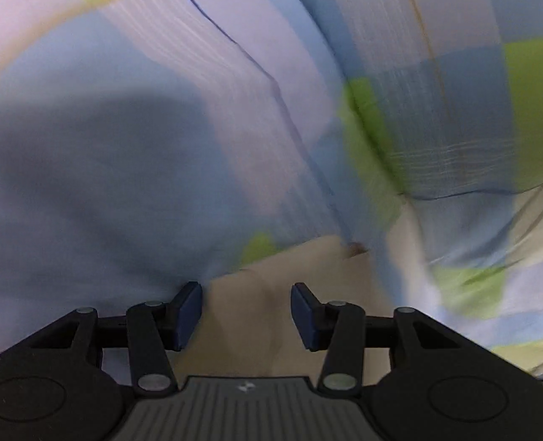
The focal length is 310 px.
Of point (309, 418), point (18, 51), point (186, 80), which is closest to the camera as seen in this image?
point (309, 418)

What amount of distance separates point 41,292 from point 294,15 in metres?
0.251

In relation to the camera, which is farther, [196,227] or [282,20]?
[282,20]

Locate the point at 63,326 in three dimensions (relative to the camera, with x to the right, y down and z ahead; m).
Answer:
(-0.059, 0.031, 0.072)

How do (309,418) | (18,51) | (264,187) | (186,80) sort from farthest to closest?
(264,187), (186,80), (18,51), (309,418)

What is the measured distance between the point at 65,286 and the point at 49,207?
0.028 meters

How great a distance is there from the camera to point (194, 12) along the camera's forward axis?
13.9 centimetres

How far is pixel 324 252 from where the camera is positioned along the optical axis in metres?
0.196

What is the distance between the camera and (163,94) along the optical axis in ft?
0.406

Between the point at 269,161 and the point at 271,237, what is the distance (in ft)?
0.145

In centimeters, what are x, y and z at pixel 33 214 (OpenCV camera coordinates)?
(-7.8, -0.2, 8.2)

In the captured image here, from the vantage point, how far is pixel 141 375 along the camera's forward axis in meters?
0.060

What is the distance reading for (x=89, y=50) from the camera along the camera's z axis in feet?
0.306

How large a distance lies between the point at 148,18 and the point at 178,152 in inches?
2.68

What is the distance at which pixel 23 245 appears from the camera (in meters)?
0.079

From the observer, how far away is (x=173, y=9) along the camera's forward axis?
12.8cm

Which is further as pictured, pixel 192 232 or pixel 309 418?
pixel 192 232

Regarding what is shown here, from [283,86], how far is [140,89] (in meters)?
0.109

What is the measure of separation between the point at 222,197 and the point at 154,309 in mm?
74

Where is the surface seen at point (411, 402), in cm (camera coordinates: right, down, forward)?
(2.9, 3.7, 5.1)

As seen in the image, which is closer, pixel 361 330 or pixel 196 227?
pixel 361 330

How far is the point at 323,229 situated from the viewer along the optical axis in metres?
0.218

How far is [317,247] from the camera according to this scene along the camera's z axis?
0.194 metres
